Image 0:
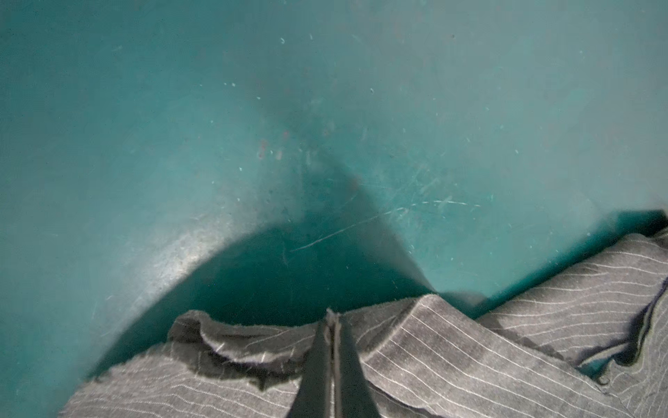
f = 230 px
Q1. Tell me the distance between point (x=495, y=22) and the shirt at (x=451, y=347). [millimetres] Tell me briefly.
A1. roughly 209 millimeters

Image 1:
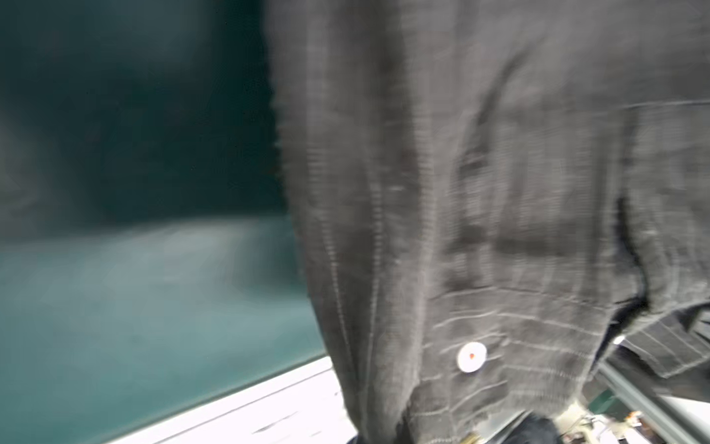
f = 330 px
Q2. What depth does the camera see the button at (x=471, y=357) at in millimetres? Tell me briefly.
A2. The camera is 135 millimeters from the button at (x=471, y=357).

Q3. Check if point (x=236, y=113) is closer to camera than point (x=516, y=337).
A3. Yes

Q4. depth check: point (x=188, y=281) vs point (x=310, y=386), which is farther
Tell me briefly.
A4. I think point (x=310, y=386).

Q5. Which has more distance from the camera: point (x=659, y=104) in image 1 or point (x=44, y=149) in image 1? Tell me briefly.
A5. The farther one is point (x=659, y=104) in image 1.

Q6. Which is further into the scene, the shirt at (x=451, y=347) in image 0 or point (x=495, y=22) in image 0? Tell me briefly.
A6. The shirt at (x=451, y=347) in image 0 is further away.

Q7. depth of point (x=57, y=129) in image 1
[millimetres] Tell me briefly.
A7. Roughly 80 millimeters.

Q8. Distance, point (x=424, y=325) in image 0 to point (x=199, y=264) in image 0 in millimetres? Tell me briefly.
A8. Estimated: 163 millimeters.

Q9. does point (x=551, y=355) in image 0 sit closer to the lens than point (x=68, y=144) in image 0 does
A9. No

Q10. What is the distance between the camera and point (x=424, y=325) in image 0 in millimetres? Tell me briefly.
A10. Maybe 171 millimeters.

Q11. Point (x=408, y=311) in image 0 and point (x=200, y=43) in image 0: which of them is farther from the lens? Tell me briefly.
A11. That's point (x=408, y=311) in image 0.

